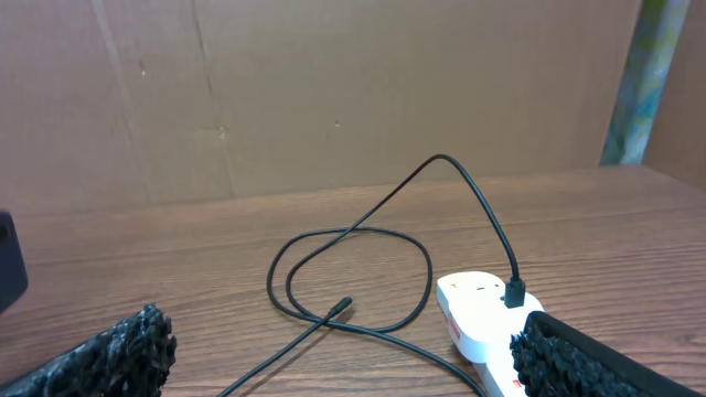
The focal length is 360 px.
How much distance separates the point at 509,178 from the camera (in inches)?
24.42

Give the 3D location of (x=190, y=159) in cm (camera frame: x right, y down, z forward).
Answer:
(-27.2, -6.4, 60.8)

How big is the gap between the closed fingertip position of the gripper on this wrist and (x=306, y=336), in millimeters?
252

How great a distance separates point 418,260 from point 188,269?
0.285 m

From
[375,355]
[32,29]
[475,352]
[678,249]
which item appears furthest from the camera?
[32,29]

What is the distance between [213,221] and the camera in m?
0.561

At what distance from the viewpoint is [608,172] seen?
61.2 centimetres

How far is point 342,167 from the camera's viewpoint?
24.66 inches

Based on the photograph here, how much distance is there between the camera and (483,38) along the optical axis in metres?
0.551

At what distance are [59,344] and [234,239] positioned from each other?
215 millimetres

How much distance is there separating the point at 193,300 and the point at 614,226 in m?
0.523

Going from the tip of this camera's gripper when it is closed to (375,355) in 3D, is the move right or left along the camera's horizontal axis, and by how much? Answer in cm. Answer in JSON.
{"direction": "right", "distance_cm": 2.2}

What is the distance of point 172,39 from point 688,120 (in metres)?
0.795

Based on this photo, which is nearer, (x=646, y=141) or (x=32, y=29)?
(x=32, y=29)

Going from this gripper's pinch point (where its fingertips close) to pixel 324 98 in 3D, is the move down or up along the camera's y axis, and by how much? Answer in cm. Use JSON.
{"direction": "up", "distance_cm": 19.4}

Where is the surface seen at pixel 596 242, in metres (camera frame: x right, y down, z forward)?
(0.299, 0.055, 0.430)

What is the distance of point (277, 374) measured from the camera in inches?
11.71

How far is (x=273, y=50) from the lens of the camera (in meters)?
0.547

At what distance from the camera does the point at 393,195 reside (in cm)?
56.1

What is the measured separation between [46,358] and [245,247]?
22.3cm

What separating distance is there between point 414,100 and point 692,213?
411 mm

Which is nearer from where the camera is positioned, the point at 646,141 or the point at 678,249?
the point at 678,249

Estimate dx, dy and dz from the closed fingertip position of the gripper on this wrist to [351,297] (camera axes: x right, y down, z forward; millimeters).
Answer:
(2, 70, 280)

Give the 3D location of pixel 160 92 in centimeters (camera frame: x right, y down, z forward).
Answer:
(-30.0, -16.7, 56.4)

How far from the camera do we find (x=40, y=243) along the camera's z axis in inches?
21.17

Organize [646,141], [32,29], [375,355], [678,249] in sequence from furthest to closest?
1. [646,141]
2. [32,29]
3. [678,249]
4. [375,355]

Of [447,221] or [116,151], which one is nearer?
[447,221]
